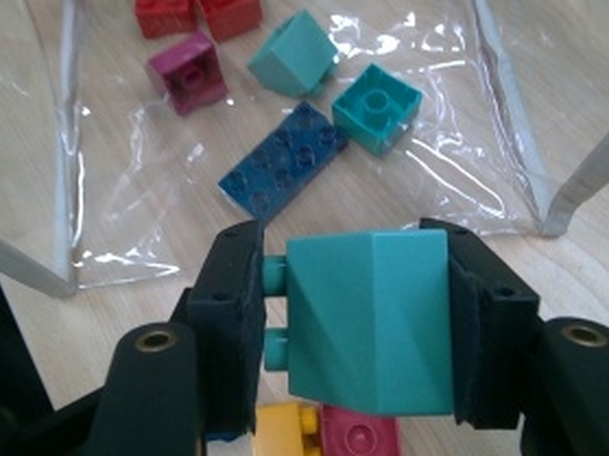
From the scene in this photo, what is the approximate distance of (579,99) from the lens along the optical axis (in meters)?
0.246

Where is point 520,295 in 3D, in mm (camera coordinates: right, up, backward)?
(32, -10, -71)

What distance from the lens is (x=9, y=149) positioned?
26.4 cm

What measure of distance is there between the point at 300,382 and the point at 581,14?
27.5cm

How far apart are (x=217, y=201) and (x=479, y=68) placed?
0.158 meters

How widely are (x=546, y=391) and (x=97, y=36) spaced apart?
0.996 ft

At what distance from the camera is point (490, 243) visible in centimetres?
22.7

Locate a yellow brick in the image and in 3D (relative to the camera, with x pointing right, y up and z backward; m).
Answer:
[287, 448], at (-0.007, -0.082, -0.178)

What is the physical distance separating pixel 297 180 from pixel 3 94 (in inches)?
7.39

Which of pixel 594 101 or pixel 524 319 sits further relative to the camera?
pixel 594 101

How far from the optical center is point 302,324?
0.094 meters

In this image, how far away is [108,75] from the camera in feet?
0.899

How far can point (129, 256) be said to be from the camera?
23.8 centimetres

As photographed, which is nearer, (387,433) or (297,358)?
(297,358)

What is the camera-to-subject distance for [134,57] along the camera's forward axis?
0.276 meters

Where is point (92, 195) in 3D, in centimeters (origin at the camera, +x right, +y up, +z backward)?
(-11.2, 1.7, -25.0)

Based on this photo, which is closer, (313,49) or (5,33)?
(313,49)

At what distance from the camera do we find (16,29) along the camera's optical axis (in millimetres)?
292
